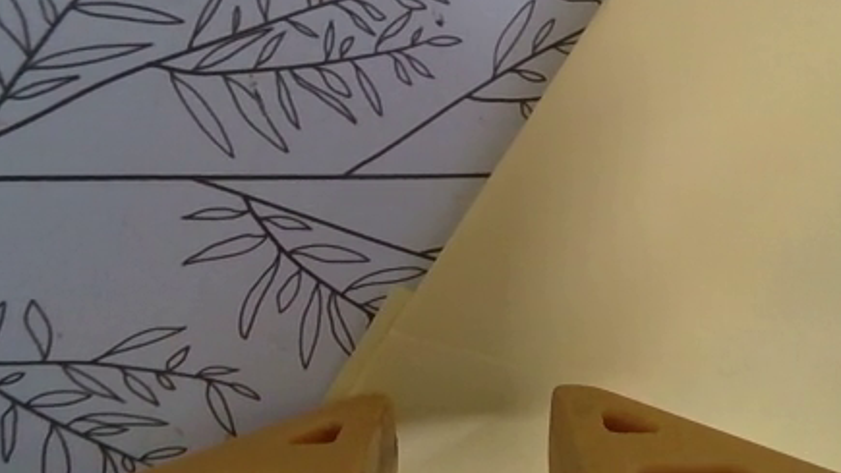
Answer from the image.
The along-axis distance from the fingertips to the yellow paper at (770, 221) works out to 0.024 metres.
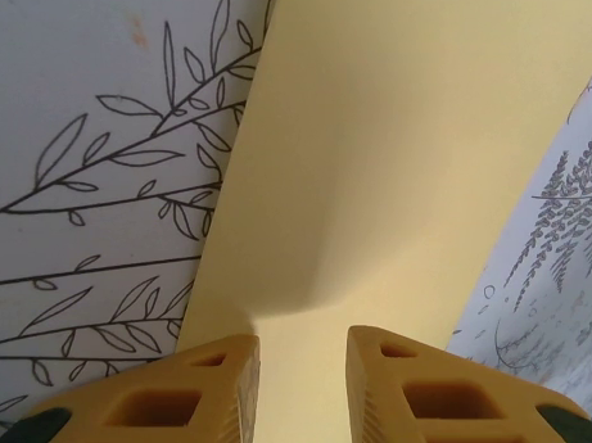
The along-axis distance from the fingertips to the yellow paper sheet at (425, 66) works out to 0.014 metres.
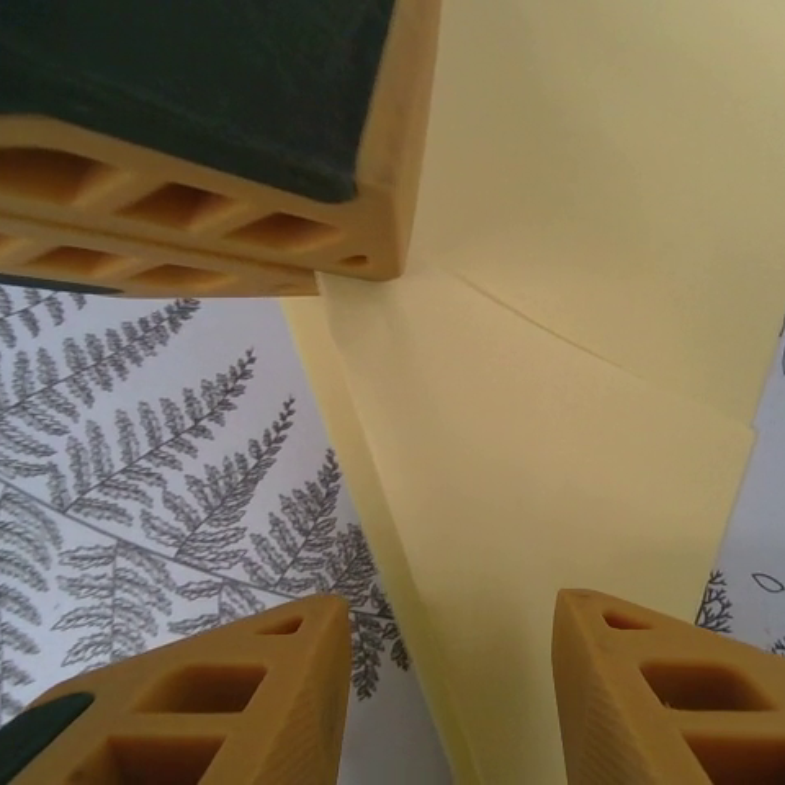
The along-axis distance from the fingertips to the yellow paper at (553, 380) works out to 0.039 metres.
